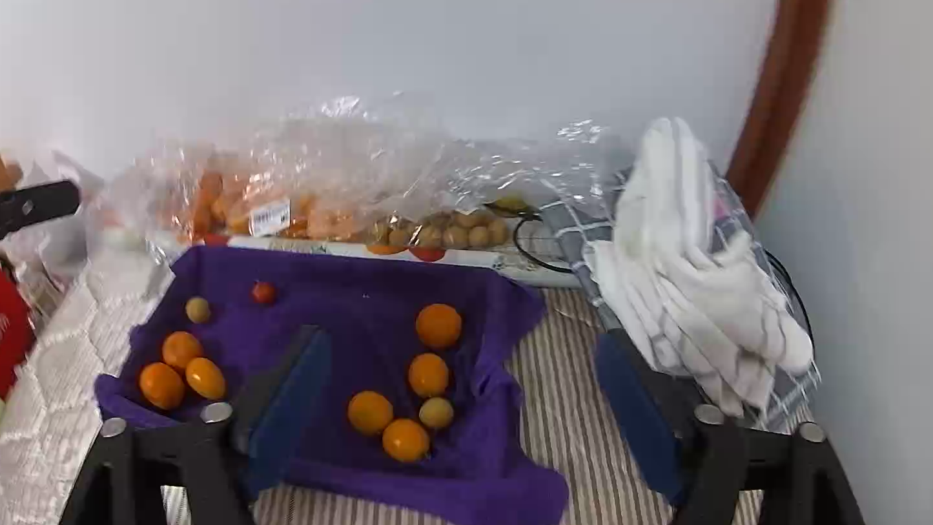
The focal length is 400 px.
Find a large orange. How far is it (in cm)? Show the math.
Pixel: (439, 323)
Endpoints: (416, 326), (461, 326)
Size in pixels = 461 - 416 = 45 px
Physical size ≈ 3.8 cm
Distance = focal length × physical size / size in pixels = 400 × 3.8 / 45 = 33.8 cm
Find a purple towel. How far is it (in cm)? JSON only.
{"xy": [478, 481], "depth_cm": 21.5}
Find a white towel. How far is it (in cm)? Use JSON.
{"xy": [704, 315], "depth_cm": 26.9}
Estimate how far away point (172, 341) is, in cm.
27.6
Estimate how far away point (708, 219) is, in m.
0.29
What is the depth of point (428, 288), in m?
0.37
